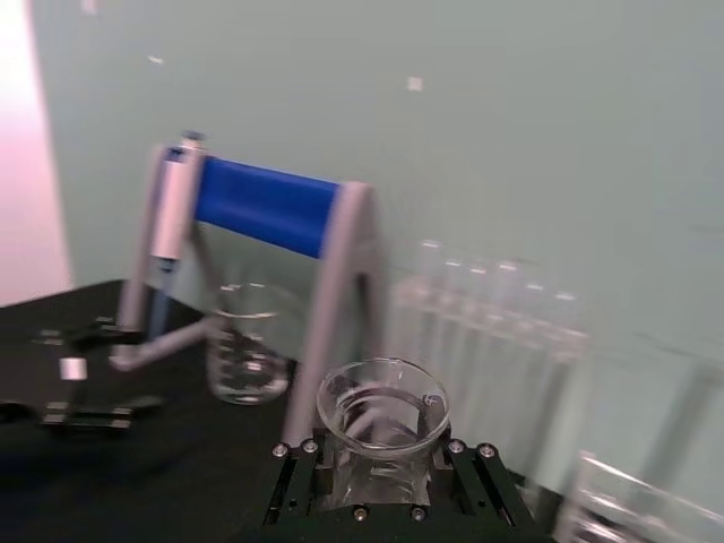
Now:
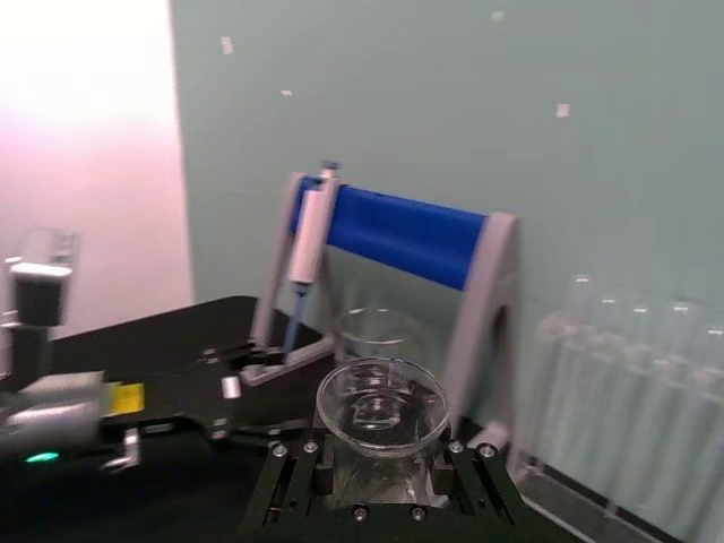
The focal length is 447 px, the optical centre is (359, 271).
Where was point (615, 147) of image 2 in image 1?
[458, 120]
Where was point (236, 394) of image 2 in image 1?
[81, 375]
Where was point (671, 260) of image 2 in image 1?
[506, 225]
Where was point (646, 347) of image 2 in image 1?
[483, 304]
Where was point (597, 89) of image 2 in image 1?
[441, 65]
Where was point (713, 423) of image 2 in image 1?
[542, 369]
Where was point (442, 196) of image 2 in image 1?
[312, 169]
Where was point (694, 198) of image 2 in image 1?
[521, 168]
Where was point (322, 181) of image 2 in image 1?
[183, 152]
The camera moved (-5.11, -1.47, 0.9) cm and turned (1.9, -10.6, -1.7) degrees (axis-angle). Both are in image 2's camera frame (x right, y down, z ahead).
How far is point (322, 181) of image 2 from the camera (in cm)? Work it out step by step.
In image 1: (183, 152)
Lens distortion: small
With the camera's turn undone = (183, 152) rotated by (-1.9, 10.6, 1.7) degrees = (277, 170)
Parallax in x = 277 - 322 = -45 px
Pixels from centre = 277 - 359 = -82 px
Depth = (focal length * move right - pixels from centre * move ahead) / parallax = (447 * (-5.11) - (-82) * 0.9) / (-45) = (-2284.17 - (-73.8)) / (-45) = -2210.37 / (-45) = 49.1 cm
